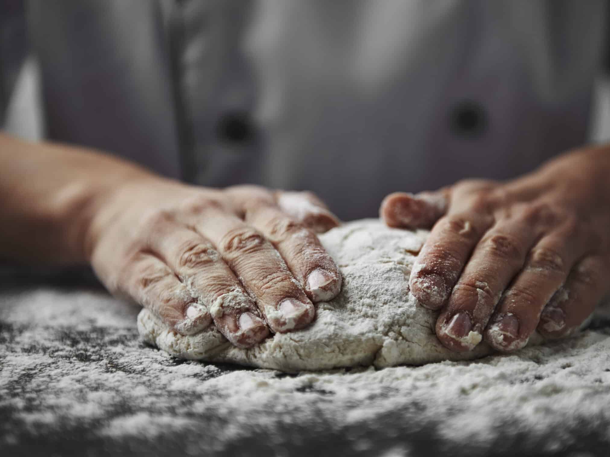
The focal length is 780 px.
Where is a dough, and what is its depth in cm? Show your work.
Pixel: (342, 318)
Endpoints: (150, 343), (435, 312)
Apparent size = √((435 − 150)² + (343 − 312)²) = 287 px
True size ≈ 13.8 cm
Distance from the camera = focal length × true size ÷ apparent size = 780 × 13.8 ÷ 287 = 37.5 cm
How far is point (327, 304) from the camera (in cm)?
37.6
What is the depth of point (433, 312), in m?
0.377
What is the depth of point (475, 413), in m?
0.324
